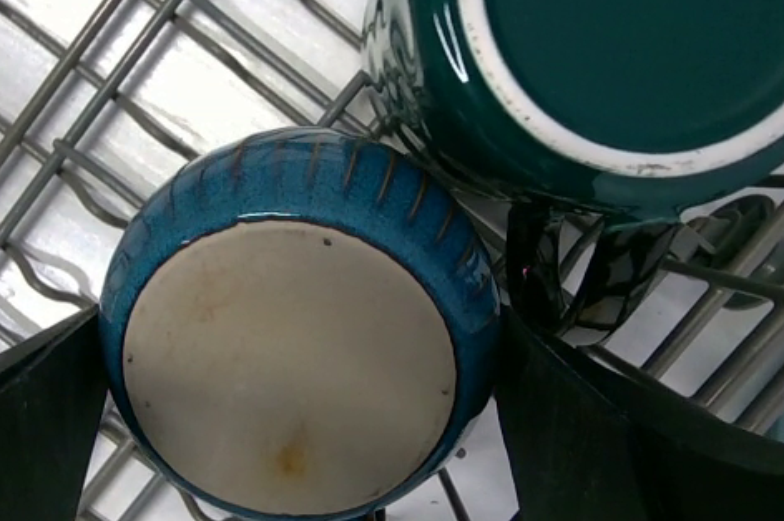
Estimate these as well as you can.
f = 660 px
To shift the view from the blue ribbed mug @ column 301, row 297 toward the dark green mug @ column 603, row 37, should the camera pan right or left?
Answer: right
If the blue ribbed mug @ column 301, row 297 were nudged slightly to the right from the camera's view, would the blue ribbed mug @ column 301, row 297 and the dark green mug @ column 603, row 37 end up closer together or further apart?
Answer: closer together
